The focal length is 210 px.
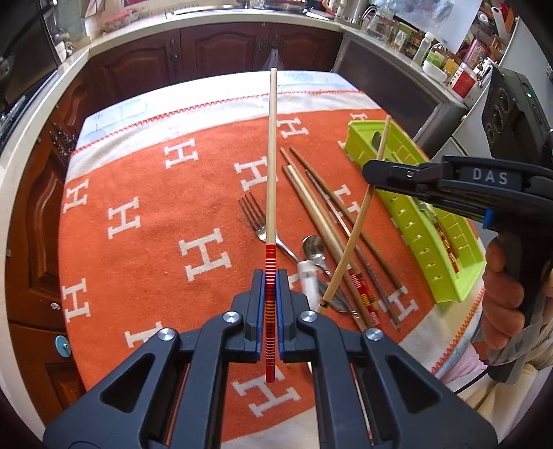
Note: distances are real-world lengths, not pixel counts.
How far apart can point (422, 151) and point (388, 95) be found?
10.48 inches

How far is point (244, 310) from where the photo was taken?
8.4cm

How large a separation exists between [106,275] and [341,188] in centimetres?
30.9

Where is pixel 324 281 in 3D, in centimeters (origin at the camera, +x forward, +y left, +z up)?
(20.8, -5.5, -6.7)

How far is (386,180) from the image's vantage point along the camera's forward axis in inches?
5.90

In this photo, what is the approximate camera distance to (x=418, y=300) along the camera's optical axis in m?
0.21

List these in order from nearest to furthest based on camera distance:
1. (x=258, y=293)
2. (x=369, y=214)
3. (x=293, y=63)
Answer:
(x=258, y=293) < (x=369, y=214) < (x=293, y=63)

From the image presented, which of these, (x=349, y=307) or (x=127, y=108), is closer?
(x=349, y=307)

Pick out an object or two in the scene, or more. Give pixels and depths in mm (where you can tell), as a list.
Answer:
- pale countertop [214,16]
- fork [254,218]: 232 mm
- pale chopstick [271,155]
- metal spoon [312,247]: 215 mm
- green utensil tray [439,248]: 191 mm

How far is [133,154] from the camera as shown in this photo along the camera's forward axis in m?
0.25

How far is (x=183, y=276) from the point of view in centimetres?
19.1

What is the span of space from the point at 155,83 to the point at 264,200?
0.78 metres

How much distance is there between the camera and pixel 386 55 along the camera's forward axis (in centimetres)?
55.7

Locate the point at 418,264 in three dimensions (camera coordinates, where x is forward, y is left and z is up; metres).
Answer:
(0.232, -0.199, -0.064)

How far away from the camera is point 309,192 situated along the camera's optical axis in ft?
0.84

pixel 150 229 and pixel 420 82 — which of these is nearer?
pixel 150 229

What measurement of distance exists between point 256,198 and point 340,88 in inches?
15.83

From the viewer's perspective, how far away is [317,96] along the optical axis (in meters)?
0.39
